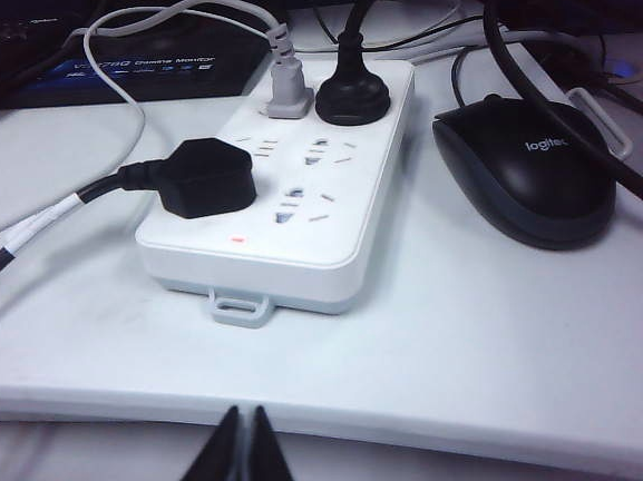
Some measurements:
<question>Which sideways nudge to the black mouse located at (526,169) is the risky one with the white power strip located at (286,203) nearby, right or left from the camera's view? Answer in JSON.</question>
<answer>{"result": "left"}</answer>
<question>If the robot exchanged the positions of the black mouse located at (526,169) and the white power strip located at (286,203), would the white power strip located at (286,203) appear on the right or left of the black mouse located at (526,169)? Answer in JSON.</question>
<answer>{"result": "right"}</answer>
